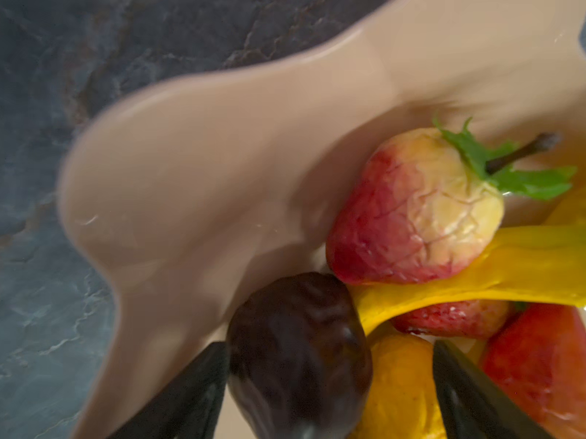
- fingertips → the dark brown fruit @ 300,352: 0.6 in
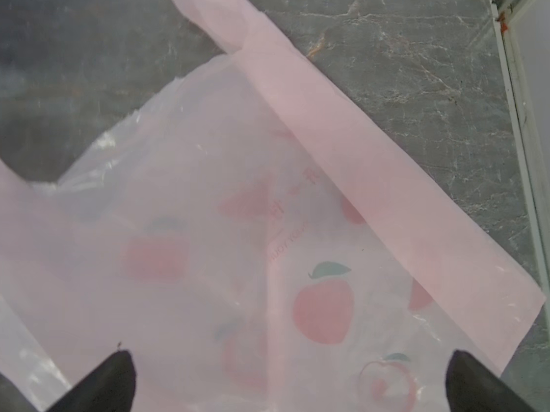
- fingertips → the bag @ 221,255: 7.9 in
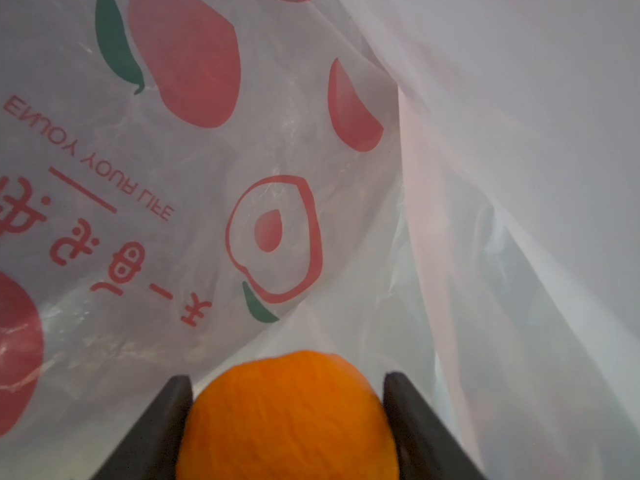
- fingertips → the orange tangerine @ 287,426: 1.0 in
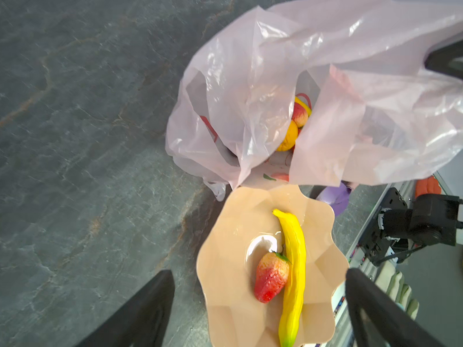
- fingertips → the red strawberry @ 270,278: 8.7 in
